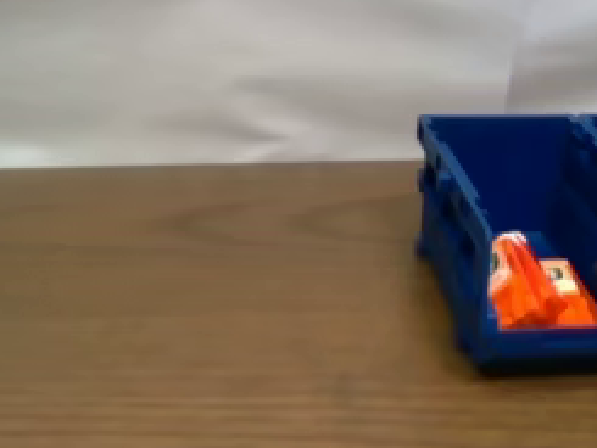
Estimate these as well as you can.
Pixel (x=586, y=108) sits 604 mm from the camera.
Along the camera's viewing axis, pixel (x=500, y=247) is 416 mm out.
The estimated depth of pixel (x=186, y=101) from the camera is 578 mm.
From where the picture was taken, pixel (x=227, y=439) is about 348 mm away.
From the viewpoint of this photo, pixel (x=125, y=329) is 421 mm away.
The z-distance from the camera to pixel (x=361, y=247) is 503 mm.
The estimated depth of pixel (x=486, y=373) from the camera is 391 mm.
